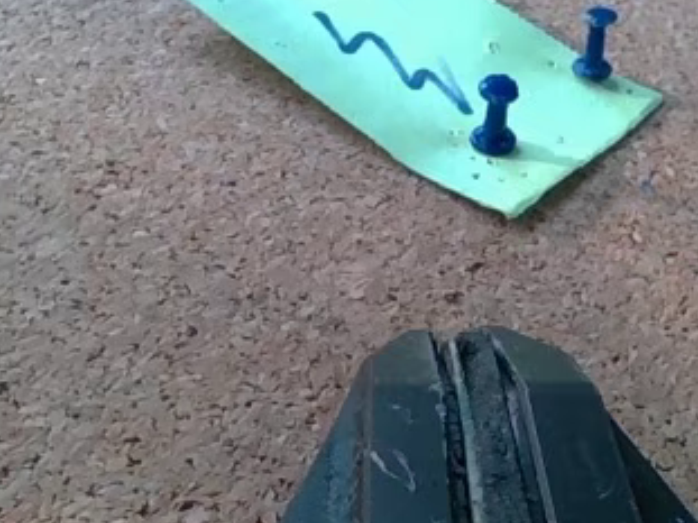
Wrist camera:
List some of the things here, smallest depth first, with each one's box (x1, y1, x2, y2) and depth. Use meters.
1. blue push pin: [471, 74, 518, 157]; 0.150 m
2. blue push pin: [572, 4, 619, 83]; 0.168 m

